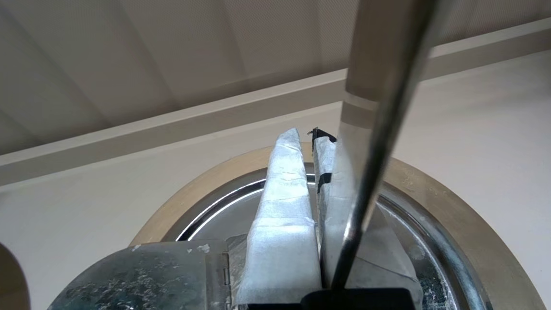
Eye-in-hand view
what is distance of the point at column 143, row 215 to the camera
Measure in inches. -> approximately 10.8 inches
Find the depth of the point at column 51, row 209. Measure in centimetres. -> approximately 29.4 centimetres
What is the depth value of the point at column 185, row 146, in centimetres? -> approximately 31.1 centimetres
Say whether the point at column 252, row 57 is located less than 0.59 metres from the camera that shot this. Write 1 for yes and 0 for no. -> 1
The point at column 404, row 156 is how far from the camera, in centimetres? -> approximately 27.1 centimetres
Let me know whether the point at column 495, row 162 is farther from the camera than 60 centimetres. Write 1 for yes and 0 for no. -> 0
